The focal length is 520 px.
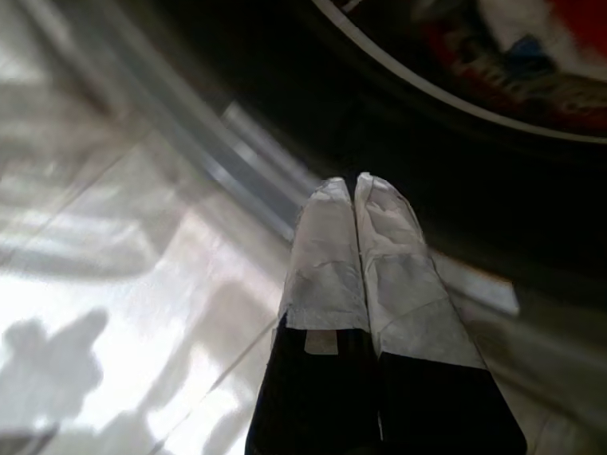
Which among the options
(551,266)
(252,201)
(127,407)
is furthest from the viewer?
(127,407)

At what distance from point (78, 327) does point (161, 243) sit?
0.146 m

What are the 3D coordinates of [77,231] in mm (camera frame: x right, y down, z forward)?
(-306, 5, 706)

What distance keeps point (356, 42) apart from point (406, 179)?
10.2cm

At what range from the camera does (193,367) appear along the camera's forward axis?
2.065ft

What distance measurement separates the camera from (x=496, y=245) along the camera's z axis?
270 mm

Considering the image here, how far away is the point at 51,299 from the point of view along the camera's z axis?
2.230ft

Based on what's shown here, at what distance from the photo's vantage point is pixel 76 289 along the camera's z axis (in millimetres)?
679

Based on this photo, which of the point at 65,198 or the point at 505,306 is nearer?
the point at 505,306

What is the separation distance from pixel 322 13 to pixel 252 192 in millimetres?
135

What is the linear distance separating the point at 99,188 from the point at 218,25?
46.8 centimetres

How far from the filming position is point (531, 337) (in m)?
0.285

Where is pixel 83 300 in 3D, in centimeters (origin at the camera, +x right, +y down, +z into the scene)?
(-28.4, 9.4, 67.2)

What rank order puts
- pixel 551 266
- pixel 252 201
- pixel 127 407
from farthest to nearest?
1. pixel 127 407
2. pixel 252 201
3. pixel 551 266

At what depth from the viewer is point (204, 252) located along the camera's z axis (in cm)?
66.9

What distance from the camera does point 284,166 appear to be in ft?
1.157

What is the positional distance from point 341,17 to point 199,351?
438mm

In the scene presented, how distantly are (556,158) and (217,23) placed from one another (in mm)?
215

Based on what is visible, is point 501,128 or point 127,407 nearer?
point 501,128

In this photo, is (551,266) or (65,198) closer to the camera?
(551,266)

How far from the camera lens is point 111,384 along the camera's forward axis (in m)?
0.634

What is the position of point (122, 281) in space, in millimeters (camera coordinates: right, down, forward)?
(-234, 70, 673)

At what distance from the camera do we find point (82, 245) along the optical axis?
0.697m
